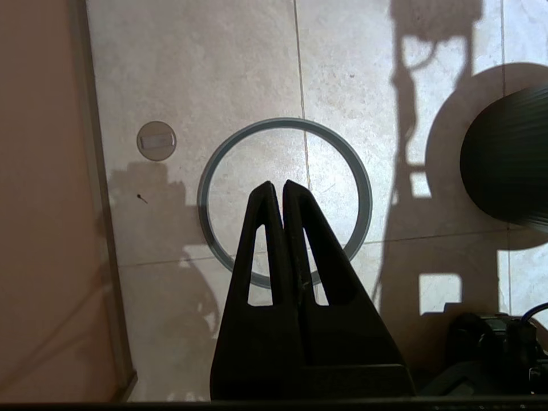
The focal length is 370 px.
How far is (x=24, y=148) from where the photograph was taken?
35.0 cm

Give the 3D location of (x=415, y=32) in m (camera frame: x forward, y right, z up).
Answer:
(0.576, 0.207, 0.256)

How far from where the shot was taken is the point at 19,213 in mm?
330

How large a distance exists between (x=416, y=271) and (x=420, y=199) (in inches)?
4.46

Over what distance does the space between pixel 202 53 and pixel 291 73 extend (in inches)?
5.27

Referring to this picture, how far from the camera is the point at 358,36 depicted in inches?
22.36

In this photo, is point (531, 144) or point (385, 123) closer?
point (531, 144)

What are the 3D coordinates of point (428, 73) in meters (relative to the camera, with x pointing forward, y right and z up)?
(0.583, 0.229, 0.196)

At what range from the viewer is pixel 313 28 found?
1.838 feet

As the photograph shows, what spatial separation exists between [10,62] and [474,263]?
670mm

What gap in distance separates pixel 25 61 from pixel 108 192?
0.22 m

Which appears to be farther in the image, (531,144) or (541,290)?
(541,290)

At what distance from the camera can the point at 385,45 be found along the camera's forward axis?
1.880 feet

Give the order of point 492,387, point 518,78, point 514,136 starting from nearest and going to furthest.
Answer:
point 492,387, point 514,136, point 518,78

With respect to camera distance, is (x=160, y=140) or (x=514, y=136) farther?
(x=160, y=140)

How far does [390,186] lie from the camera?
1.939 ft

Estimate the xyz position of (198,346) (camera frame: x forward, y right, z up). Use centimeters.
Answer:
(58.3, -12.2, -22.4)

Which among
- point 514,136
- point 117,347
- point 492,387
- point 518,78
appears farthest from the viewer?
point 518,78

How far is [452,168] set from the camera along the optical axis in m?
0.60

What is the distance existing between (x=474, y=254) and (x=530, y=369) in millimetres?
247

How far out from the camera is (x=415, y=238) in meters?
0.60

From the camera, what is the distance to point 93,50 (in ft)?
1.74

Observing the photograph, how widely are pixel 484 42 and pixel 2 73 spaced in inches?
24.85
